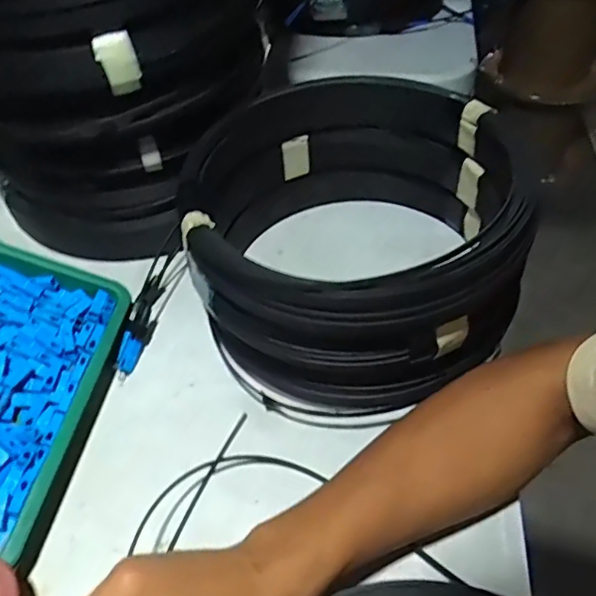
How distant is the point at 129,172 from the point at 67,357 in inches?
6.53

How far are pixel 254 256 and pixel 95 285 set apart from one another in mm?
152

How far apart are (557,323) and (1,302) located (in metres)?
1.163

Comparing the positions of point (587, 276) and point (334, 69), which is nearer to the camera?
point (334, 69)

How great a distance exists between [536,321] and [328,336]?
1.021 m

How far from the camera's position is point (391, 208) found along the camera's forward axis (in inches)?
22.72

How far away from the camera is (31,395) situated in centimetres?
41.7

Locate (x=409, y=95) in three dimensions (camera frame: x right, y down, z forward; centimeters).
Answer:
(9.5, -17.2, 47.7)

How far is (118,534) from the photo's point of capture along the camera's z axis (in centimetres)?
37.0

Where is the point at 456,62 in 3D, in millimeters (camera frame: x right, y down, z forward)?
(271, -403, 959)

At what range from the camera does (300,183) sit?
553 millimetres

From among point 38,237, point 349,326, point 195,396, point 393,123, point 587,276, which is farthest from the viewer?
point 587,276

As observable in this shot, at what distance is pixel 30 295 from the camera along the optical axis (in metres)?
0.461

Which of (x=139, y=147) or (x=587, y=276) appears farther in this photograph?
(x=587, y=276)

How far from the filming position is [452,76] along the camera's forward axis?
78.1 cm

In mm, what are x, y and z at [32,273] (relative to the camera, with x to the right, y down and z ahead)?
(-222, -20, 469)

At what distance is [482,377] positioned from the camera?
13.93 inches

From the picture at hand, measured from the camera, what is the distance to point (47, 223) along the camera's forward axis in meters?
0.538

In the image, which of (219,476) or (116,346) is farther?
(116,346)

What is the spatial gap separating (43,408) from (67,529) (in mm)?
92

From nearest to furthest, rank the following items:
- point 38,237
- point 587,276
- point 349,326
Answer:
point 349,326
point 38,237
point 587,276

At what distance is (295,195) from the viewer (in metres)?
0.559

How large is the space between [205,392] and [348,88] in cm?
28.5
